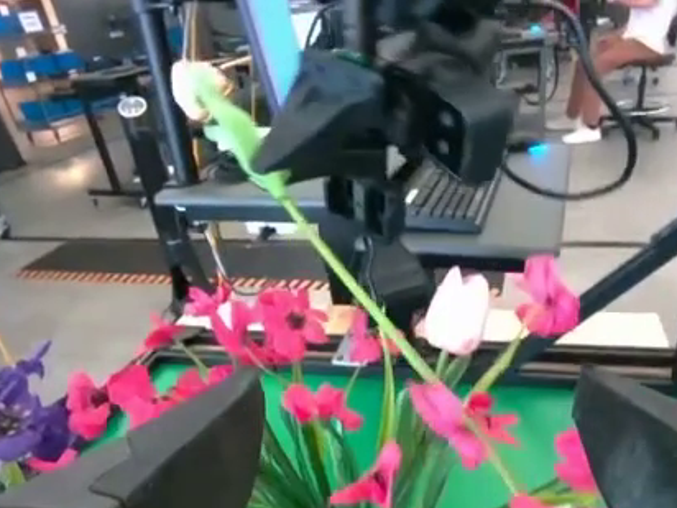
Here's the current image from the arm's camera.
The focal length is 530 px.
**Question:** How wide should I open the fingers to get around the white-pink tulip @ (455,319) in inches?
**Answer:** 1.3

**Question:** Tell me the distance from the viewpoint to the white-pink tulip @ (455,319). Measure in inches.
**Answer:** 11.2

